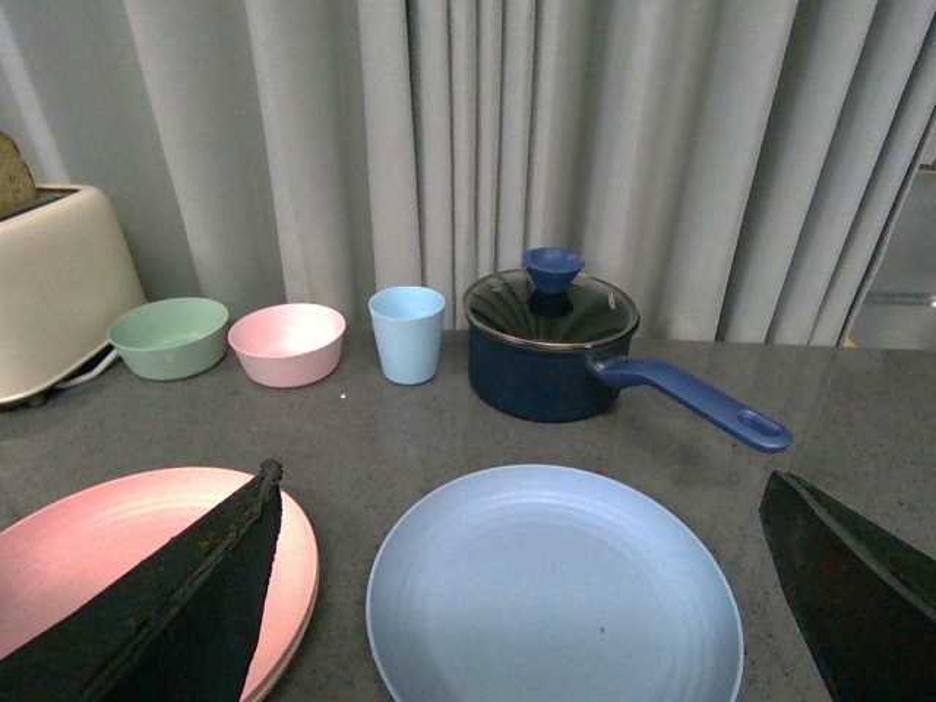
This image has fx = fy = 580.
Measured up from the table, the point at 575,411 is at 1.6cm.
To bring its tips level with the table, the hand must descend 25.6cm.
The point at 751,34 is 32.9cm above the table.
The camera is 32.4cm above the table.
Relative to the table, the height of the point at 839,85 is 28.9cm.
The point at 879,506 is 0.0cm above the table.
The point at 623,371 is 8.5cm above the table.
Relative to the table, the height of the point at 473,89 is 27.7cm.
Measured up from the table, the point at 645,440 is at 0.0cm.
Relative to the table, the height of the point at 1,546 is 2.8cm.
